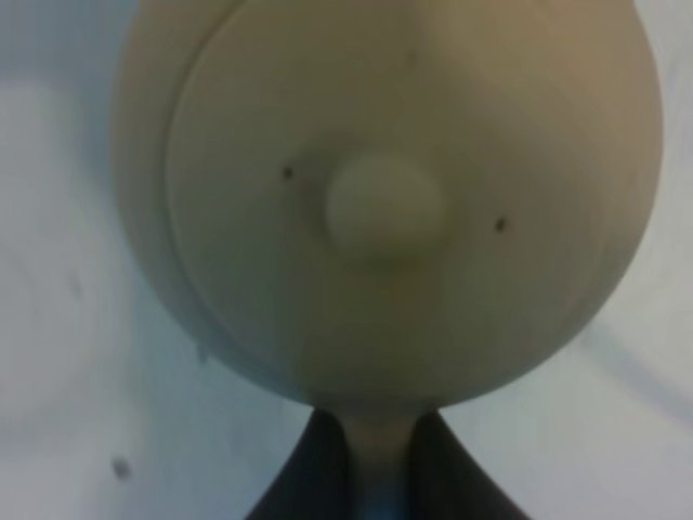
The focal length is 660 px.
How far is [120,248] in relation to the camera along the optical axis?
9.92 inches

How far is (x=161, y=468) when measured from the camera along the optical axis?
0.287 metres

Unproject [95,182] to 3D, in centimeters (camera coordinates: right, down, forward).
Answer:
(-9.1, -2.7, 24.3)

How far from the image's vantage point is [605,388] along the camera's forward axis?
0.814 ft

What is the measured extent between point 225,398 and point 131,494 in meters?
0.069

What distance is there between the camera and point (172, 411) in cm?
27.5

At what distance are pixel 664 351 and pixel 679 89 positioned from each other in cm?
9.2

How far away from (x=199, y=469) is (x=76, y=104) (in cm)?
15.7

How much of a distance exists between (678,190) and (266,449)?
18.4 cm

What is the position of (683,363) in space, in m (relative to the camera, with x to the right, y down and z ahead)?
(0.122, 0.038, 0.239)

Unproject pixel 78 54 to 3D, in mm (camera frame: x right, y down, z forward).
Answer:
(-90, -68, 225)

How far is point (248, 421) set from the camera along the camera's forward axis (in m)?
0.273

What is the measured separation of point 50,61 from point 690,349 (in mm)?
245

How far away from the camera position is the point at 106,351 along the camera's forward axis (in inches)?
10.59

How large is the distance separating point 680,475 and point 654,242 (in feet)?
0.321

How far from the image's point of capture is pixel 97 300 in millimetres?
262

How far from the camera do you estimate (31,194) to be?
24.9cm

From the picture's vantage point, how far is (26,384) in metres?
0.278
